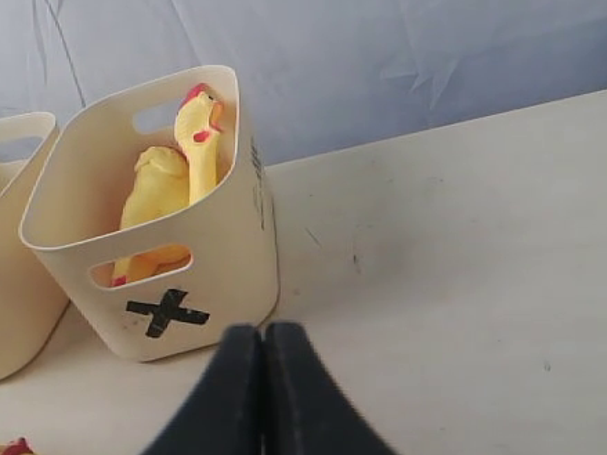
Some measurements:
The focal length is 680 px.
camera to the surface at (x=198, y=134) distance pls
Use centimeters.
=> The surface at (x=198, y=134) sits about 63.7 cm away.
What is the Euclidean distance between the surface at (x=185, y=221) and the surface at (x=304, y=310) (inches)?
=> Somewhere around 5.9 in.
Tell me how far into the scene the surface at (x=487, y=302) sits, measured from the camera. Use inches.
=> Somewhere near 20.5 in.
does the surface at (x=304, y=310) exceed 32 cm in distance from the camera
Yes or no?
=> yes
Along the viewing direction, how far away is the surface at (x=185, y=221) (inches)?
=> Looks like 18.4 in.
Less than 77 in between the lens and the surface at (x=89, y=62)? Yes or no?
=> yes
